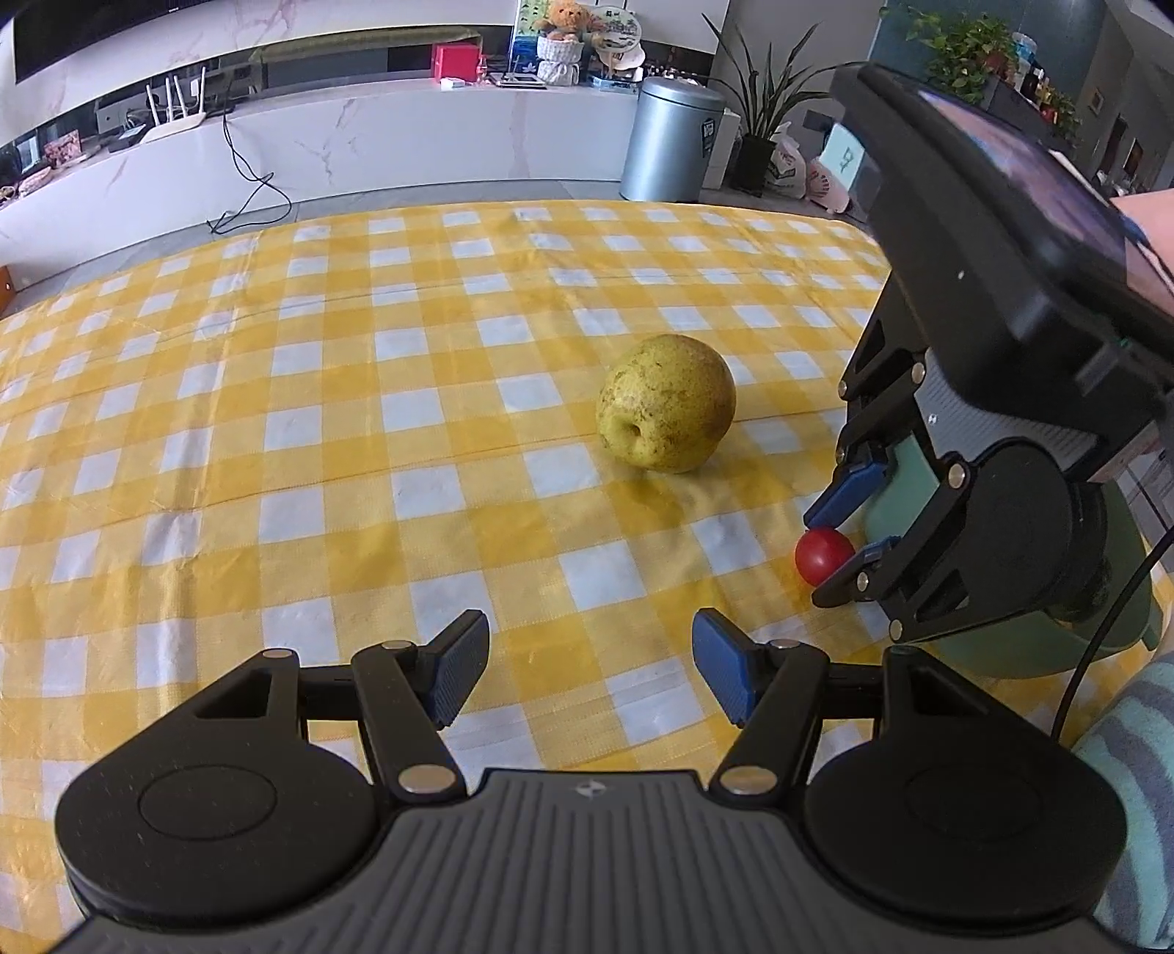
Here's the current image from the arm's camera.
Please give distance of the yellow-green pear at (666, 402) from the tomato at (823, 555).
0.094 m
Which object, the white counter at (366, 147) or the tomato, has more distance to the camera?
the white counter
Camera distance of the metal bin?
1.285 m
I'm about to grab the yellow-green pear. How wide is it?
0.056 m
